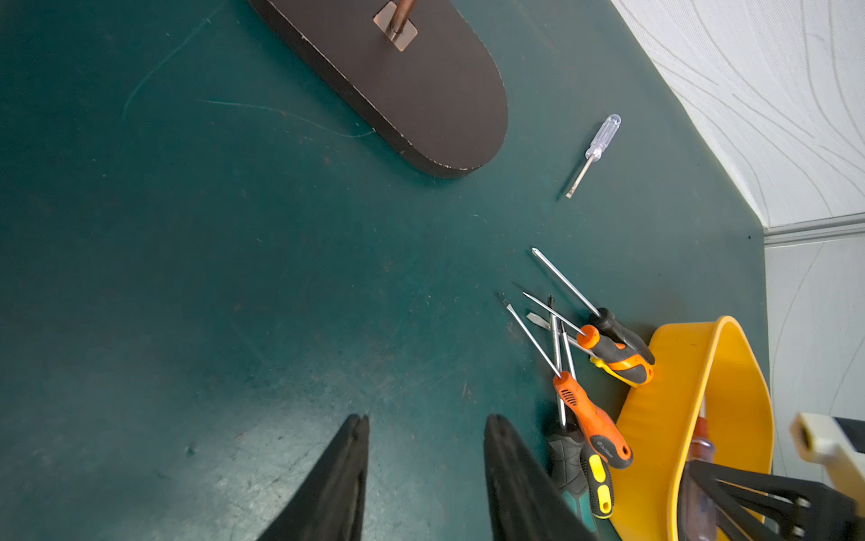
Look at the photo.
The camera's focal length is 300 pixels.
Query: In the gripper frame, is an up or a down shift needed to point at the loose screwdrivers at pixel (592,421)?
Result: Down.
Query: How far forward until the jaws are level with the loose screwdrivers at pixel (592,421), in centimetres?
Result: 9.5 centimetres.
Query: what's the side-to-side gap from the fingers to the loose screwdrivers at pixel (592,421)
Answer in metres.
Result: Right: 0.127 metres.
